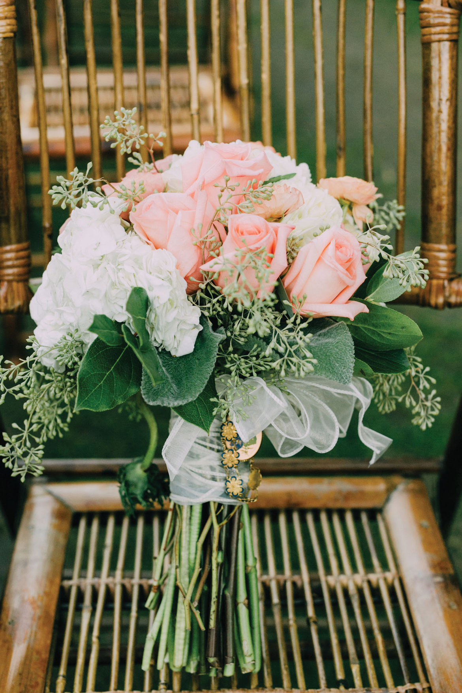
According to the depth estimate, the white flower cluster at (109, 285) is 57.6 centimeters from the camera.
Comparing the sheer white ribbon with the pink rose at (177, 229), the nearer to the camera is the pink rose.
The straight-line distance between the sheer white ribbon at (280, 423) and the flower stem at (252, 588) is 15.7 centimeters.
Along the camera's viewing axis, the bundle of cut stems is 71.5 centimeters out.
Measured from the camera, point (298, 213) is 62.5 centimeters away.
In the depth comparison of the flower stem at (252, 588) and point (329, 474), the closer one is the flower stem at (252, 588).
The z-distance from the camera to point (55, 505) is 82.7 centimeters.
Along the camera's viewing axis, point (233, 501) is 69.4 centimeters out.
